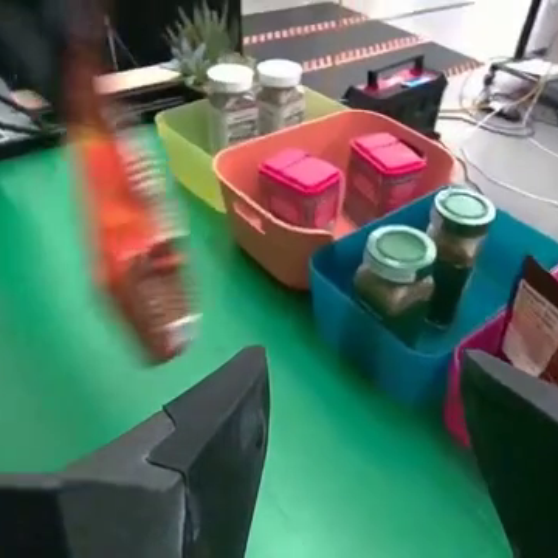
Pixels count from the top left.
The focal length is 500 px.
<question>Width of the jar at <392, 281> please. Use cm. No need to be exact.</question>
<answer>5 centimeters</answer>
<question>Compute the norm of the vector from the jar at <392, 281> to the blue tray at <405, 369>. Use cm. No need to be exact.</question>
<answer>6 centimeters</answer>
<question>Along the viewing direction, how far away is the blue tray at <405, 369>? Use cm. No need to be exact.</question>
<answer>34 centimeters</answer>
